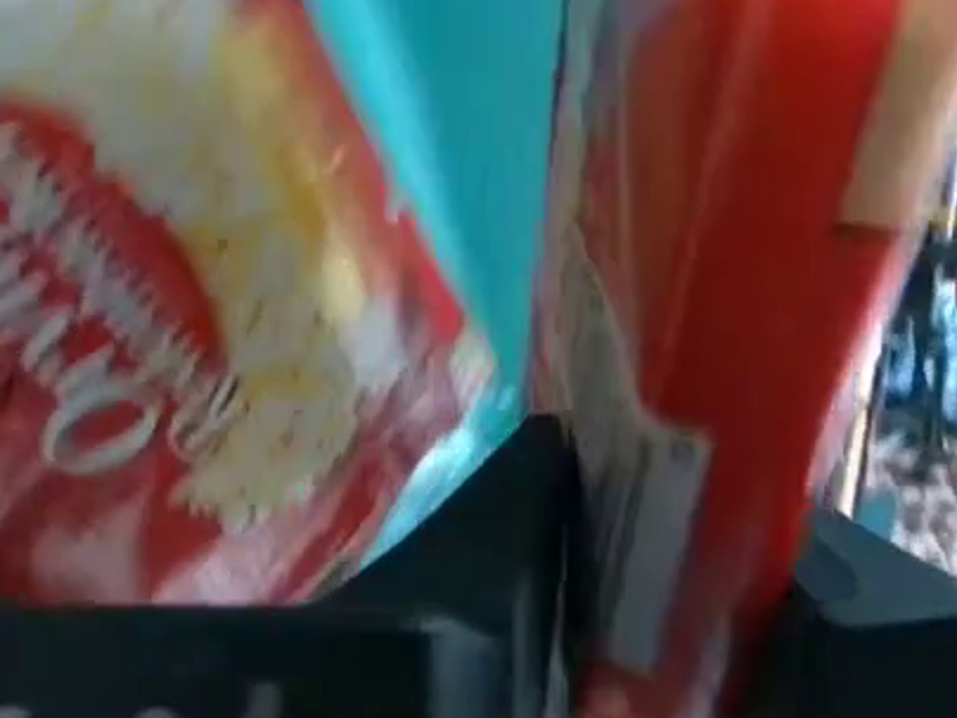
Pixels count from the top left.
I want to know the distance between the gripper fingertips and the red popcorn bag near (789, 5). Give it in centimetres. No need to be exact. Answer in a sentence. The red popcorn bag near (789, 5) is 7 centimetres away.
